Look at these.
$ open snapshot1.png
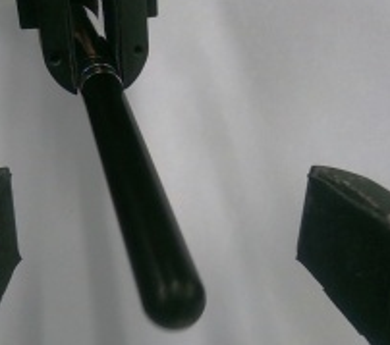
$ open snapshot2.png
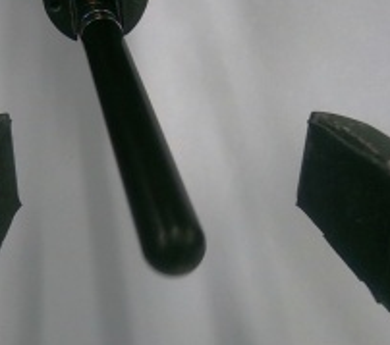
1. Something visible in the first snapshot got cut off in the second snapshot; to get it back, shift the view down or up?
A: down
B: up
B
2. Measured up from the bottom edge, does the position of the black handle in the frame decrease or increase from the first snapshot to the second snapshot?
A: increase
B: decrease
A
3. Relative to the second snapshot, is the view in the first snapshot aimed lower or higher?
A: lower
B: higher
B
